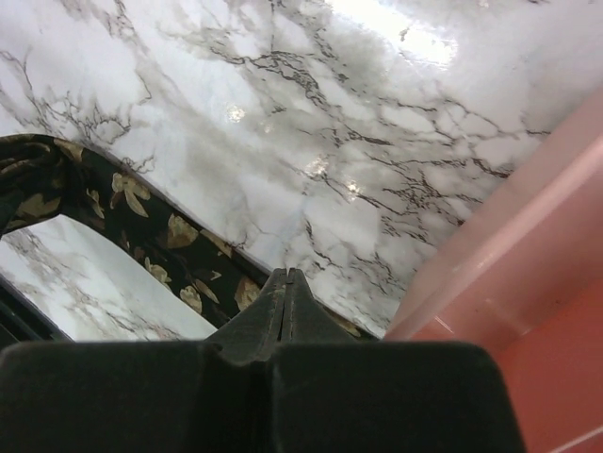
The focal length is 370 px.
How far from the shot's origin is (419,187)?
17.0 centimetres

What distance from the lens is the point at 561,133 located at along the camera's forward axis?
0.450 feet

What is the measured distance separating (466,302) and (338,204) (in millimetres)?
77

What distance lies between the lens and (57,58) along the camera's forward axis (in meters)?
0.234

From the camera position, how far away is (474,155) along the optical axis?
15.7 cm

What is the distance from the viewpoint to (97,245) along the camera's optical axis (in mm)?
278

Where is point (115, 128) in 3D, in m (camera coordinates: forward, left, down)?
(0.233, 0.120, -0.063)

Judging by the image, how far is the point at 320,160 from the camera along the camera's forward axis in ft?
0.609

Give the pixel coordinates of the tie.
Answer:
(141, 212)

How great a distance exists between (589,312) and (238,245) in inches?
6.84

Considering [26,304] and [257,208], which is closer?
[257,208]

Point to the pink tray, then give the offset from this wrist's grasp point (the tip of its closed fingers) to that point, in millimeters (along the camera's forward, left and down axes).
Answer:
(528,264), offset (8, -102, -4)

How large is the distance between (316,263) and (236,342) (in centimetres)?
13.0

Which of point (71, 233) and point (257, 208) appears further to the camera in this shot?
point (71, 233)

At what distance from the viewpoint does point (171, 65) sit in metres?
0.202

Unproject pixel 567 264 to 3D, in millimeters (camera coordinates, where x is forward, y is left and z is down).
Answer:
(152, -109, 15)

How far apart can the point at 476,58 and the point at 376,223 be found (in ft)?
0.270

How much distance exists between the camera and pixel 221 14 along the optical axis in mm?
182

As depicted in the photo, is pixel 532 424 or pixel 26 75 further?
pixel 26 75
